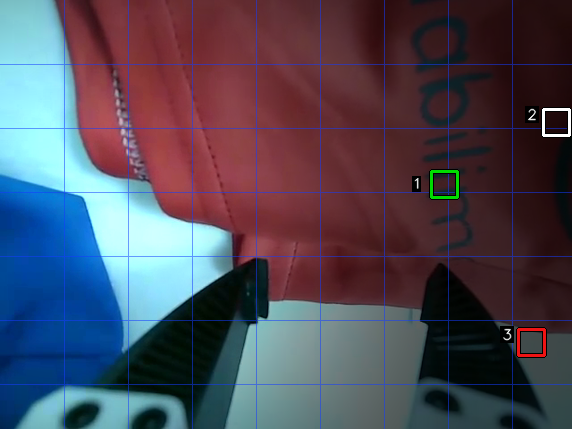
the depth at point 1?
5.1 inches
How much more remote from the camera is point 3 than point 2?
1.7 inches
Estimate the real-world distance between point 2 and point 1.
1.4 inches
